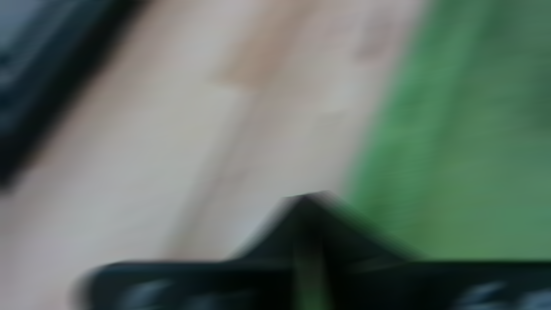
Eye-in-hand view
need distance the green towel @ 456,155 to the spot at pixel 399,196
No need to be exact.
0.04 m
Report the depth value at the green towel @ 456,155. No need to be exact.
0.13 m
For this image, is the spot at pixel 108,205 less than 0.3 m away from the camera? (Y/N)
Y
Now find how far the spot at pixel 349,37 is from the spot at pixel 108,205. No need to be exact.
0.16 m
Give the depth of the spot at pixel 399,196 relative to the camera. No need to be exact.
0.13 m
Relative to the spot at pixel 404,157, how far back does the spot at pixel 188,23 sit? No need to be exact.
0.04 m
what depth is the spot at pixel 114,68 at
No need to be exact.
0.16 m
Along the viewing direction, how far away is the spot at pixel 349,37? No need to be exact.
0.16 m
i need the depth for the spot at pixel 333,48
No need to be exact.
0.16 m
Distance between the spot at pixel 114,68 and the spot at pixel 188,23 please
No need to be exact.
0.05 m
